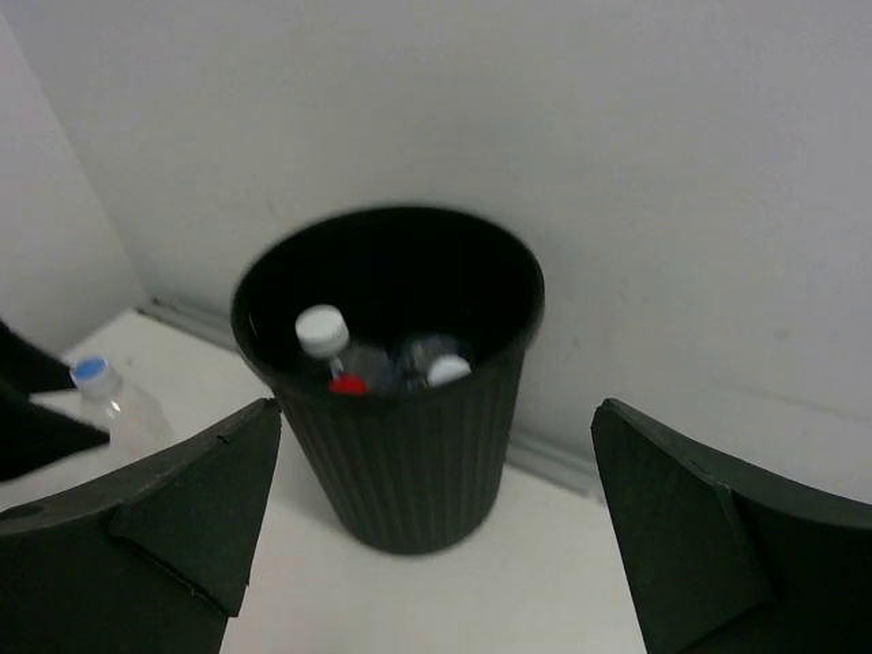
1. Which object has the smaller footprint in reality, the bin at 406,466 or the white cap at 322,330?
white cap
2. Is the white cap at 322,330 down or up from the bin at 406,466 as it appears in the image?
up
